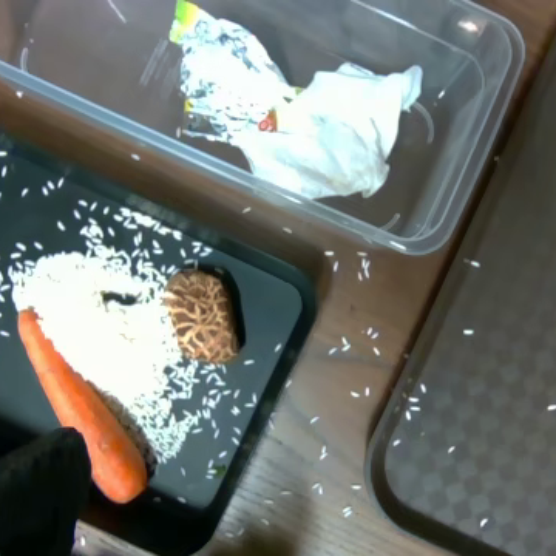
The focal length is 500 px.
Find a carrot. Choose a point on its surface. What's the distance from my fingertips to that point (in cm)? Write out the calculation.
Where the fingertips would meet: pixel (325, 456), depth ≈ 9.5 cm
Carrot: pixel (84, 414), depth ≈ 31.0 cm
Ahead = object depth − fingertip depth = 31.0 − 9.5 = 21.5 cm
Right of the fingertips ≈ -15.2 cm
Down from the fingertips ≈ 5.1 cm
Straight-line distance = √(ahead² + right² + down²) = √(21.5² + (-15.2)² + 5.1²) = 26.8 cm
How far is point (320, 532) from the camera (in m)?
0.335
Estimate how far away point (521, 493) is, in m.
0.337
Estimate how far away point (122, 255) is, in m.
0.336
